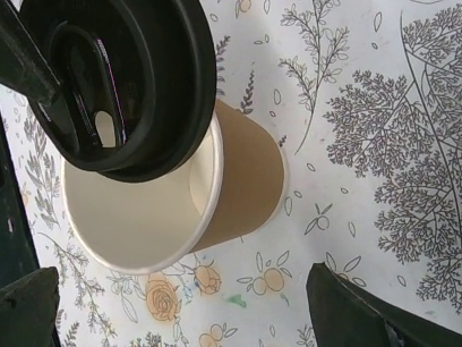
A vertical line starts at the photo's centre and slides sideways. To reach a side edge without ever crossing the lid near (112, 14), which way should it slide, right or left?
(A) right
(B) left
A
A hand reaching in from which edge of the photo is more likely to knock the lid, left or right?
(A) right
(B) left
B
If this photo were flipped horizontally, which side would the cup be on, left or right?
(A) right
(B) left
A
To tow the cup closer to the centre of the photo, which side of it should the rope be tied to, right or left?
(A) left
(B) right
B
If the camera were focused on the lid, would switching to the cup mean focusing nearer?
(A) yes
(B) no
B
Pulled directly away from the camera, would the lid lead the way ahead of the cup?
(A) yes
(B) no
B
